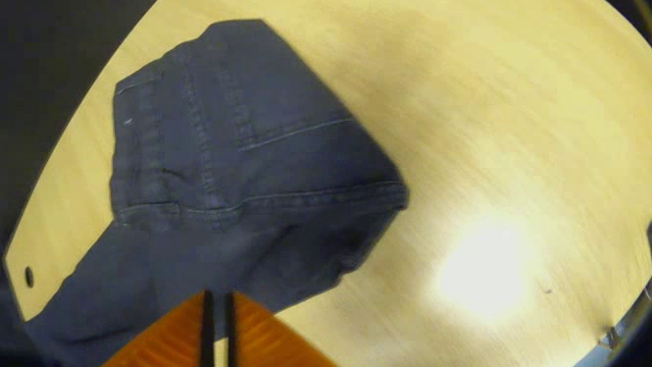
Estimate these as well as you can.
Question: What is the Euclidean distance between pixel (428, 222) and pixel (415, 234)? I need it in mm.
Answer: 18mm.

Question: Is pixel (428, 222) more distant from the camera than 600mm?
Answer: Nope.

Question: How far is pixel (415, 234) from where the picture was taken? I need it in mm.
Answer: 287mm.

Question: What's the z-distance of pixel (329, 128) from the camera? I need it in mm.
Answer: 274mm.

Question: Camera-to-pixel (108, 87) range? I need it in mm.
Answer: 441mm.

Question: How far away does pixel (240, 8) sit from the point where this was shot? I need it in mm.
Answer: 374mm.

